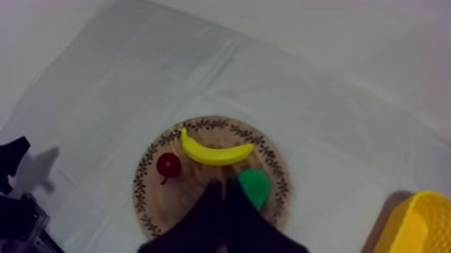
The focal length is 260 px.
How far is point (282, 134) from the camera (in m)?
0.53
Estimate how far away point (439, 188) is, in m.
0.47
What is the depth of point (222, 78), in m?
0.59
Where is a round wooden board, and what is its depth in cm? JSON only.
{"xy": [163, 202], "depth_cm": 47.5}
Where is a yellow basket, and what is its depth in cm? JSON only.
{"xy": [417, 229], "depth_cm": 43.4}
